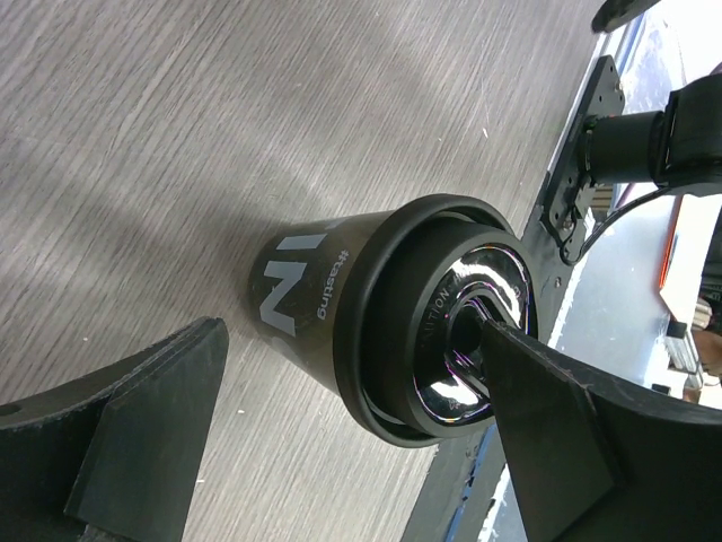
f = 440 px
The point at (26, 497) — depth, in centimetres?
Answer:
6 cm
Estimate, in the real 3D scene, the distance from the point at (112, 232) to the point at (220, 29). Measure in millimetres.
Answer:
96 mm
